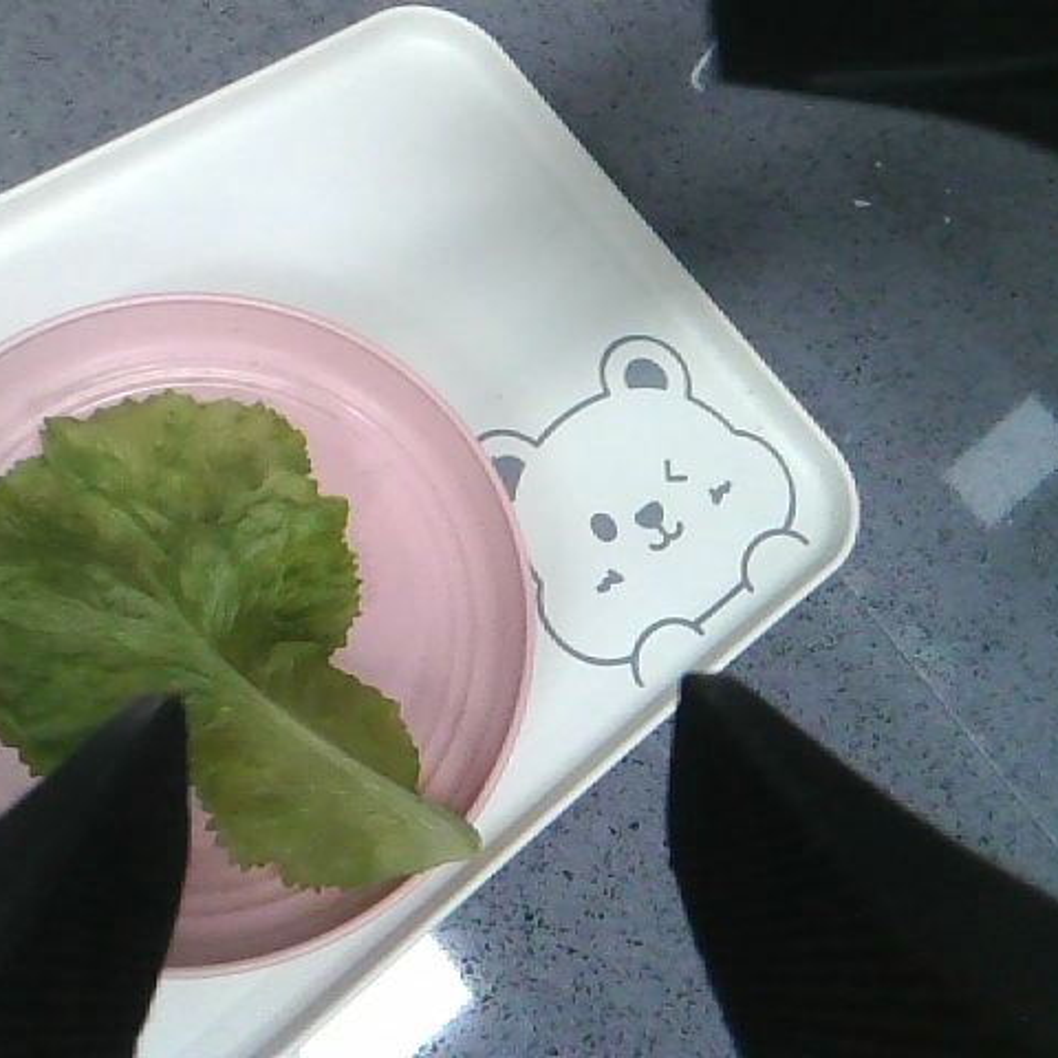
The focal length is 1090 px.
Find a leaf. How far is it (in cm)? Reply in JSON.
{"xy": [157, 556], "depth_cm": 32.1}
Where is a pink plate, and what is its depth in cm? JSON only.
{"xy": [441, 638], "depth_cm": 35.3}
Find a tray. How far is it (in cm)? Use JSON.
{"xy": [389, 186], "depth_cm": 40.5}
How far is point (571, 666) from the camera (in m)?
0.361
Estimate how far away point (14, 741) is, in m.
0.311
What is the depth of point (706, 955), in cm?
11.0
